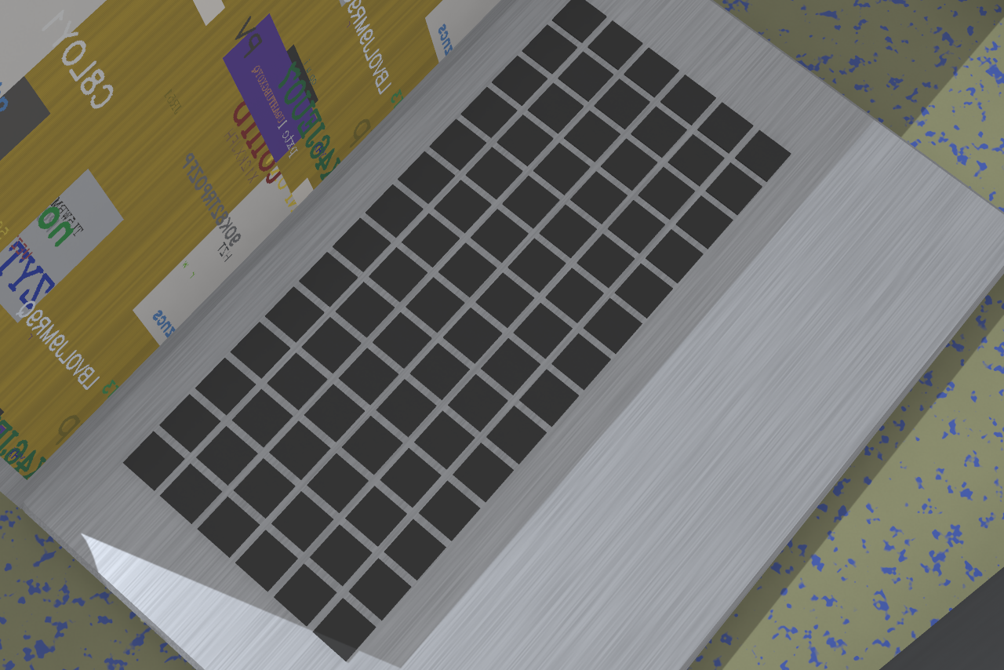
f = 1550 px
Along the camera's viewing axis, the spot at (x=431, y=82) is 0.623 m out.
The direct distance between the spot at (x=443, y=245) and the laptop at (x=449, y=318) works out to 0.030 m.
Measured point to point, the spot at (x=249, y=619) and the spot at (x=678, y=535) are 0.158 m apart.
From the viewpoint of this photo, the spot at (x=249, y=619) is 0.554 m away.
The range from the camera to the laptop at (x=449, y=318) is 0.592 m.
